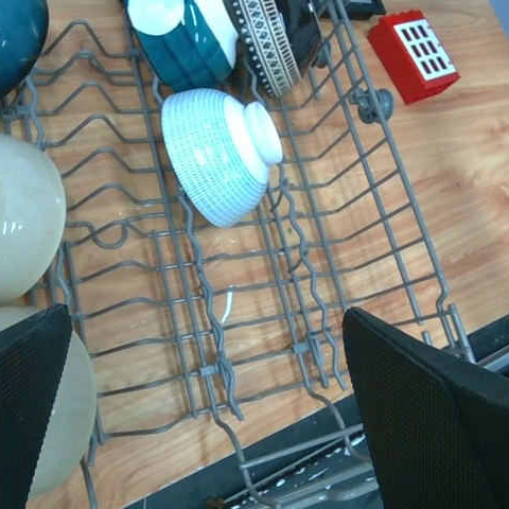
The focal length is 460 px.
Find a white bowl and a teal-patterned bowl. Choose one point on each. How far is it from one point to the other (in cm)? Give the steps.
White bowl: pixel (222, 137), depth ≈ 31.5 cm
Teal-patterned bowl: pixel (183, 29), depth ≈ 32.8 cm
Offset across the image ≈ 8.6 cm
Depth offset = 32.8 − 31.5 = 1.3 cm
Distance = √(offset across the image² + depth offset²) = √(8.6² + 1.3²) = 8.7 cm
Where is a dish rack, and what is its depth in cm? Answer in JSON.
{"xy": [222, 301], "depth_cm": 38.4}
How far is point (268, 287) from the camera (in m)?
0.40
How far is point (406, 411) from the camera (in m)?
0.10
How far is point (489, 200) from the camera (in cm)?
52.6
